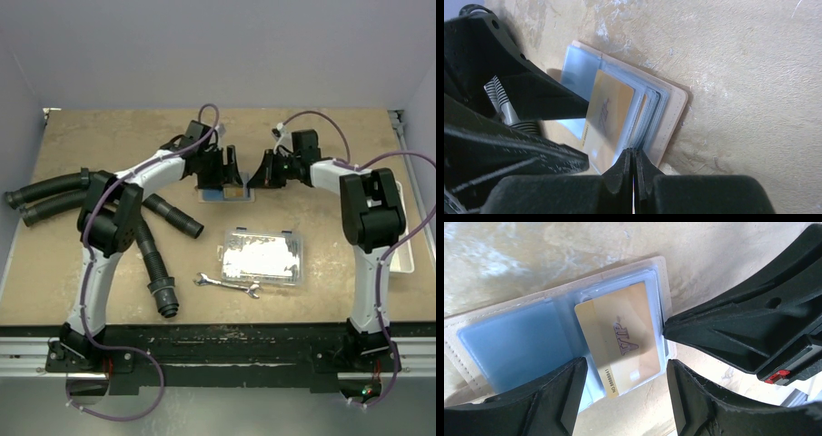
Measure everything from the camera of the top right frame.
finger-to-gold credit card at column 606, row 116 gap (inches):
1.7
the tan cover at column 673, row 112 lateral position vs fingertips (inches; count right as positive):
1.2
tool tip to the tan cover at column 673, row 112 along axis (inches):
0.7
